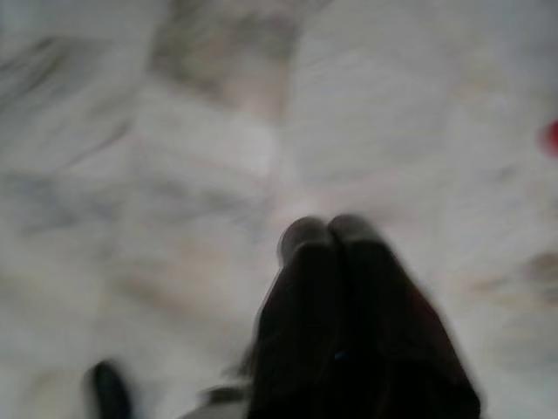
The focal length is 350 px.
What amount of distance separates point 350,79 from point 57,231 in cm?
78.1

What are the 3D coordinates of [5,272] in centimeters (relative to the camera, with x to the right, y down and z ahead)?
(-63.7, 14.4, 80.7)

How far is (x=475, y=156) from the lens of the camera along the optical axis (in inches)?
31.42

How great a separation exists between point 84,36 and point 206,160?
505mm

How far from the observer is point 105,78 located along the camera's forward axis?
34.65 inches

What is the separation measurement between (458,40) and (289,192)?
0.584m

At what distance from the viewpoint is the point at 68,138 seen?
33.79 inches

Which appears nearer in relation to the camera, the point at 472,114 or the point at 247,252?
the point at 247,252

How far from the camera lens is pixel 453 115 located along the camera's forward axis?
81.7 cm

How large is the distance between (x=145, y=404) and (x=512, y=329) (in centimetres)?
74.7

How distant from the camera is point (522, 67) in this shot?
83.7 cm

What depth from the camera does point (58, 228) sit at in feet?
2.680

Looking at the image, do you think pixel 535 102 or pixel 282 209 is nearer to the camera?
pixel 282 209

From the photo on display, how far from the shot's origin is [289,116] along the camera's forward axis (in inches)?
31.58

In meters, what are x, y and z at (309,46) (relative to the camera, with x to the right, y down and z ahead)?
(0.074, -0.403, 0.856)

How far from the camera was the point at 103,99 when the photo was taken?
869 mm

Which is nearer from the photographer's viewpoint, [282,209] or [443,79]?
[282,209]

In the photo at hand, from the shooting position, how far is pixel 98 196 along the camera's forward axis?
819 mm

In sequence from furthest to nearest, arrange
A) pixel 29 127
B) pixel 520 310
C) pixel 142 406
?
1. pixel 29 127
2. pixel 520 310
3. pixel 142 406

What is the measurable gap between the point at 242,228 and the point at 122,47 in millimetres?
598

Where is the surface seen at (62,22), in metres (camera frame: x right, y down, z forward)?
(-0.581, -0.503, 0.921)

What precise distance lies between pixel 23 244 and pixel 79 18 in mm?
604

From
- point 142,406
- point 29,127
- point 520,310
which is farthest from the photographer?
point 29,127
